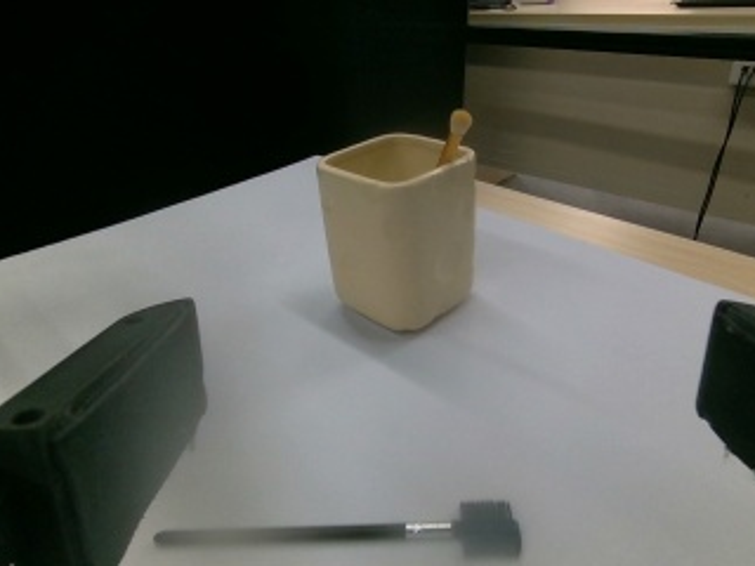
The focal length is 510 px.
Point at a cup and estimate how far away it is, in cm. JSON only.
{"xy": [399, 229], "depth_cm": 30.1}
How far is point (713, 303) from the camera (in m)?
0.357
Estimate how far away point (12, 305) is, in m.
0.414
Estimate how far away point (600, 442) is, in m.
0.263
